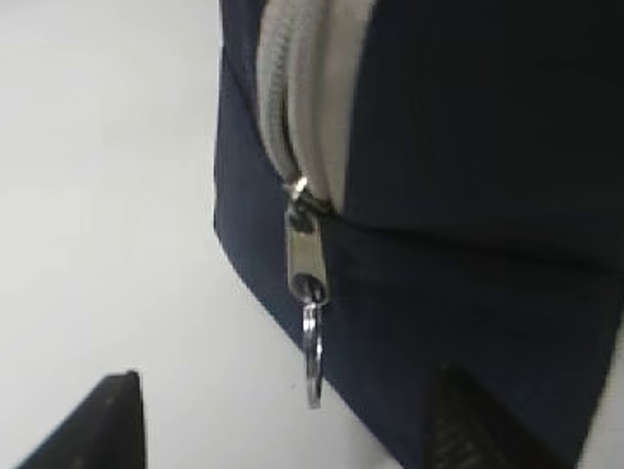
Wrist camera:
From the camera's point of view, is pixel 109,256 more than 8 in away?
Yes
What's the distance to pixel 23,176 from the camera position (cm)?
Approx. 31.3 cm
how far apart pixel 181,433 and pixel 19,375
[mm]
Approx. 56 mm
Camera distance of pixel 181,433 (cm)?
Approx. 22.9 cm
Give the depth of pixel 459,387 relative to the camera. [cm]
Approx. 11.0 cm
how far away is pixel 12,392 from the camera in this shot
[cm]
Approx. 24.3 cm
